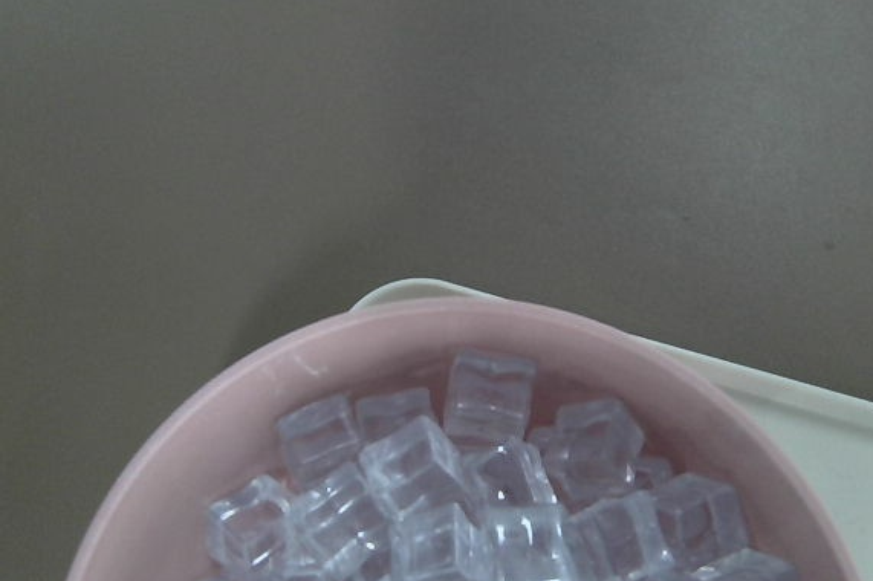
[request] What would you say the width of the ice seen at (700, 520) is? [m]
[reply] 0.023 metres.
